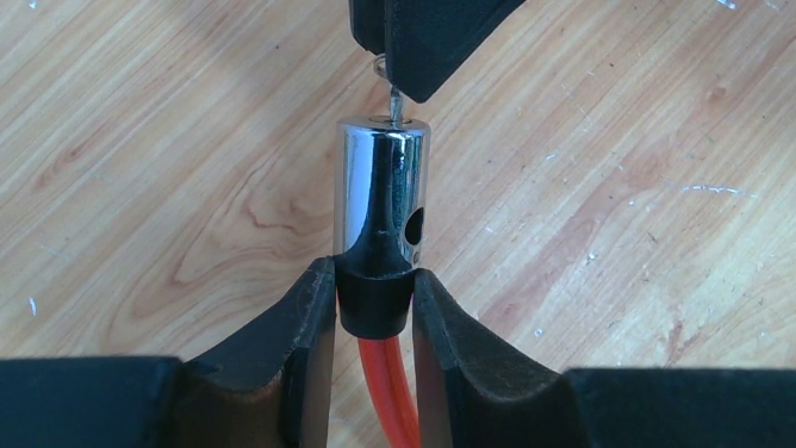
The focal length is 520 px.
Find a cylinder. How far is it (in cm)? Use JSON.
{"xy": [381, 144], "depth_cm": 12.4}
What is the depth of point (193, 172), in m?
0.214
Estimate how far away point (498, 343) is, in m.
0.090
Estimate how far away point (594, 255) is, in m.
0.219
